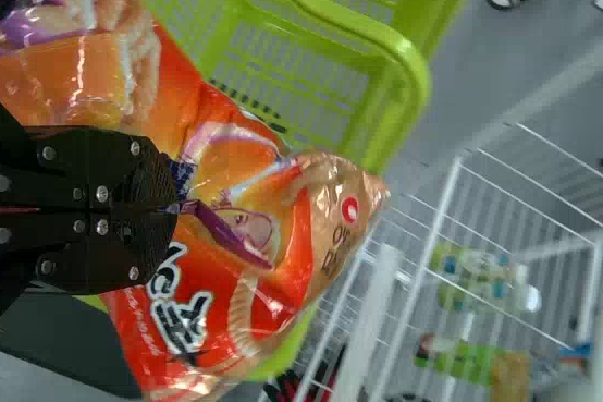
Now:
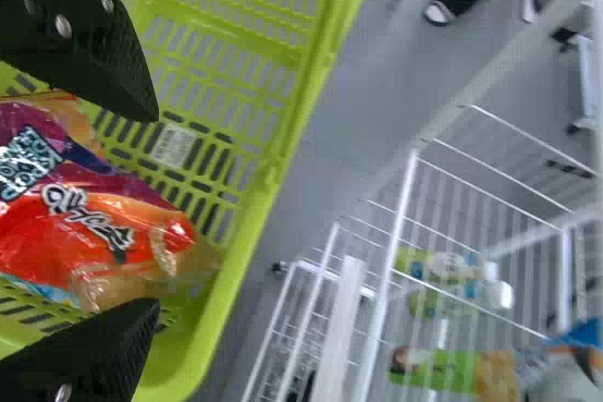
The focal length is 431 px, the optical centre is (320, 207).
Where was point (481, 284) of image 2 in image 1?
[509, 286]
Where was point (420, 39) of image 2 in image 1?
[481, 23]
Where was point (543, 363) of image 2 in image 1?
[553, 370]
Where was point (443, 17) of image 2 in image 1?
[507, 1]
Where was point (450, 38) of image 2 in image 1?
[512, 24]
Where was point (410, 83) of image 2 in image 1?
[465, 69]
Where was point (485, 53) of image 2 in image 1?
[548, 41]
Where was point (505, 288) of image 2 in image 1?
[532, 292]
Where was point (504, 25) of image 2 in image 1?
[573, 11]
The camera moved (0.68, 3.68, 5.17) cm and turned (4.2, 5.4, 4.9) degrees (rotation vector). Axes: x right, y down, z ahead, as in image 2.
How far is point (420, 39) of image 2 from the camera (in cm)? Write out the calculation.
Same point in image 1: (481, 23)
Lens distortion: small
Without the rotation = (481, 23) rotated by (-4.2, -5.4, -4.9) degrees = (418, 53)
Parallax in y = 53 - 39 = 14 px
Pixels from centre = 53 - 207 = -154 px
Depth = (focal length * move down - pixels from centre * move ahead) / parallax = (431 * 3.68 - (-154) * 5.17) / 14 = (1586.08 - (-796.18)) / 14 = 2382.26 / 14 = 170.2 cm
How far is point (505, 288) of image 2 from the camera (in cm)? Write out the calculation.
Same point in image 1: (532, 292)
Lens distortion: small
Without the rotation = (532, 292) rotated by (-4.2, -5.4, -4.9) degrees = (494, 305)
Parallax in y = 305 - 288 = 17 px
Pixels from centre = 305 - 207 = 98 px
Depth = (focal length * move down - pixels from centre * move ahead) / parallax = (431 * 3.68 - 98 * 5.17) / 17 = (1586.08 - 506.66) / 17 = 1079.42 / 17 = 63.5 cm
